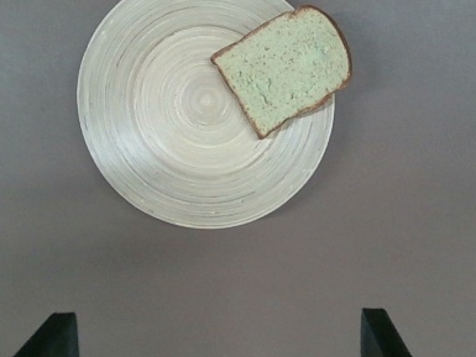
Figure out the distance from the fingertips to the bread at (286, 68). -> About 40.2 centimetres.
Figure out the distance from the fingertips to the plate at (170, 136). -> About 44.4 centimetres.
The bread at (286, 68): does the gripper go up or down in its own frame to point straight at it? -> Up.
